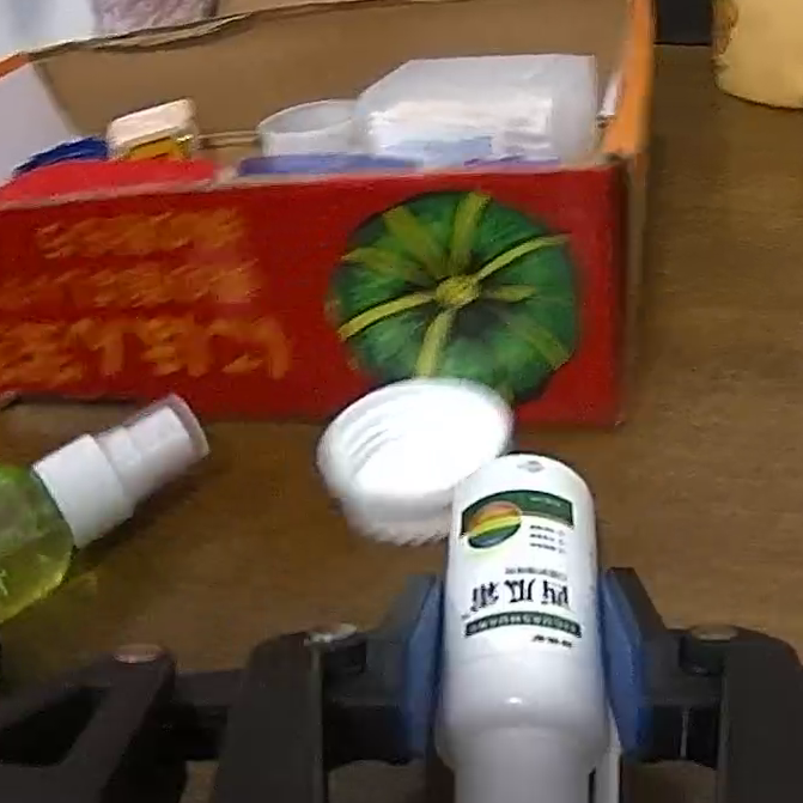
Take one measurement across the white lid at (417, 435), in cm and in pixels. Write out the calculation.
Real size ≈ 4.3 cm
Edge pixels: (352, 528), (458, 379)
Size in the image = √((458 − 352)² + (528 − 379)²) = 183 px
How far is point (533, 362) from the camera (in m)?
0.206
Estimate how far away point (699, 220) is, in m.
0.311
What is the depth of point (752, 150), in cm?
36.6
